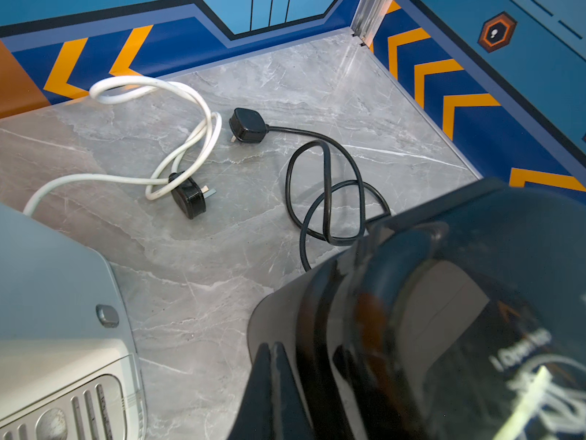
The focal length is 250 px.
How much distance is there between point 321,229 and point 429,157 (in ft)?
0.775

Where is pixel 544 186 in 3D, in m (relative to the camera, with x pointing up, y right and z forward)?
(0.051, 0.403, 0.433)

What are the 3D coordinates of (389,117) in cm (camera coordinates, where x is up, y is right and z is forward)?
(16.6, 16.4, 44.0)

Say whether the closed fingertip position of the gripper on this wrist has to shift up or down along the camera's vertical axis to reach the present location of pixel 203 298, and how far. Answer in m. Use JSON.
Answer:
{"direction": "down", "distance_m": 0.030}

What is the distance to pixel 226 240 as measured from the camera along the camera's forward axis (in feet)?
0.947

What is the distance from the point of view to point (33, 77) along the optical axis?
283 millimetres

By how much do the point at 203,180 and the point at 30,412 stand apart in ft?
0.815

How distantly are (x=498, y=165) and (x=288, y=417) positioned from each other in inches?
22.22

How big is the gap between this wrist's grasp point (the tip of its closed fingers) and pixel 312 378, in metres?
0.023

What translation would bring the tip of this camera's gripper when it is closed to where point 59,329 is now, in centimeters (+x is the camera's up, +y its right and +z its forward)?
(-1.2, -13.1, 4.0)

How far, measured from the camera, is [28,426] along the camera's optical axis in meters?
0.175

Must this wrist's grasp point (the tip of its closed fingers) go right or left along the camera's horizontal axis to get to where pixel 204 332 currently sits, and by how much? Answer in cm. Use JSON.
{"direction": "left", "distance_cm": 8.4}

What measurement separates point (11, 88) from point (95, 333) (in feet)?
1.082

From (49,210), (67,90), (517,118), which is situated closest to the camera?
(49,210)

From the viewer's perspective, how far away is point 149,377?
223 millimetres

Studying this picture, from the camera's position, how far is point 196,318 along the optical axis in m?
0.251

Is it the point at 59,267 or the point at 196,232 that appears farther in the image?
the point at 196,232

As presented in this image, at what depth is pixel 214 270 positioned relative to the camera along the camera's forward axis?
0.273 m

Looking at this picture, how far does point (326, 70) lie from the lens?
0.450 meters

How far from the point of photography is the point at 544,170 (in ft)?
1.392

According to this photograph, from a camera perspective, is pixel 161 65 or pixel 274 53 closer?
pixel 161 65

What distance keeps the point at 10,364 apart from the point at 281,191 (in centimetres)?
27.4

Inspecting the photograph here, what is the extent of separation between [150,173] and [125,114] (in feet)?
0.326

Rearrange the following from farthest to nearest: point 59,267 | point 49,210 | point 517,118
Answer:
point 517,118 → point 49,210 → point 59,267

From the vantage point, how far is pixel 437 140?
17.53 inches

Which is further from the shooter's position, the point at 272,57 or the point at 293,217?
the point at 272,57

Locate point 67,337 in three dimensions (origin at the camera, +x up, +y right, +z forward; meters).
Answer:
(-0.067, -0.138, 0.139)
